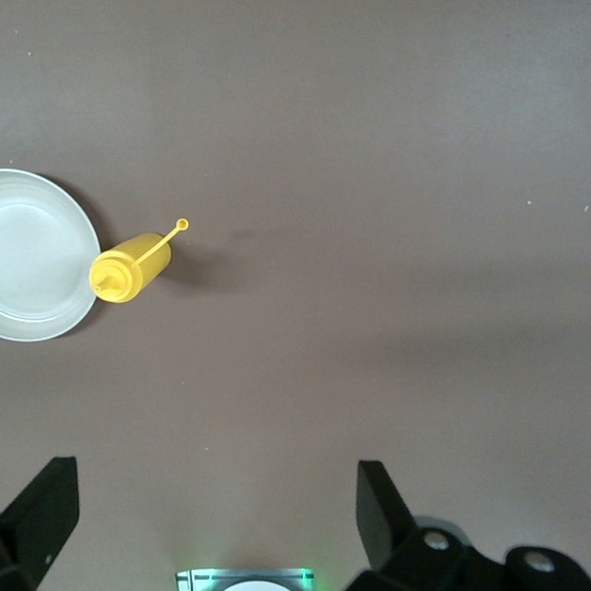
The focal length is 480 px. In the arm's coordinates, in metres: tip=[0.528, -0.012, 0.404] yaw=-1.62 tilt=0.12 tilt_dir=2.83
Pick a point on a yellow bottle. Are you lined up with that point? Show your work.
Yellow bottle: at (124, 267)
Going straight down, the gripper lands at: (251, 268)
Gap right in the picture ≈ -0.104 m
Gap up in the picture ≈ 0.027 m
Picture right, in the arm's axes = (cos(yaw), sin(yaw)) = (cos(-1.62), sin(-1.62)) = (-0.049, -0.999)
Picture up, in the arm's axes = (-sin(yaw), cos(yaw)) = (0.999, -0.049)
Move = gap right × picture right + gap up × picture up = -0.104 × (-0.049, -0.999) + 0.027 × (0.999, -0.049) = (0.032, 0.103) m
New position = tip + move = (0.528, -0.012) + (0.032, 0.103) = (0.560, 0.091) m
Length of the move = √(0.032² + 0.103²) = 0.108 m
Lined up (within 0.02 m)? 0.108 ≥ 0.02, so no
